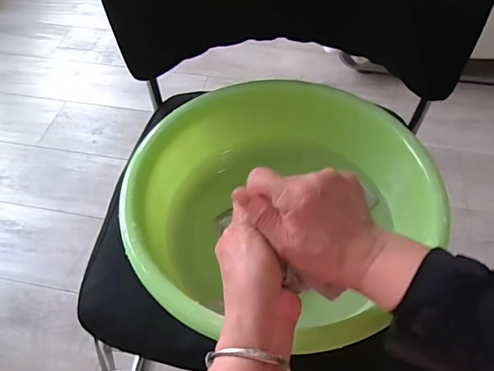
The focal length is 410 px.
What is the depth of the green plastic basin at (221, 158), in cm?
46.9
